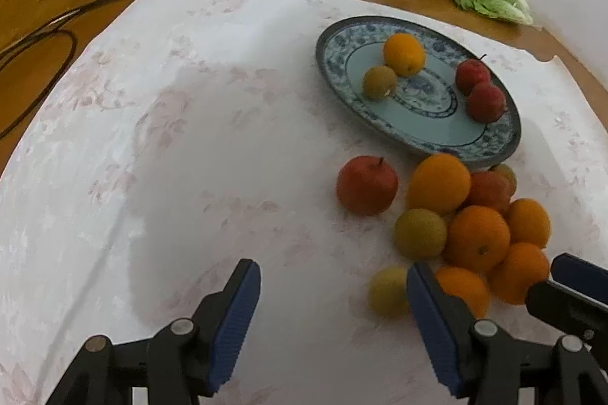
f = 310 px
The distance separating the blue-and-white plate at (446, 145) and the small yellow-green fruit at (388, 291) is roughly 118 mm.
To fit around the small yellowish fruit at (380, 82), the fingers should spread 24 mm.
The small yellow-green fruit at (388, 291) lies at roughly 128 mm from the camera.
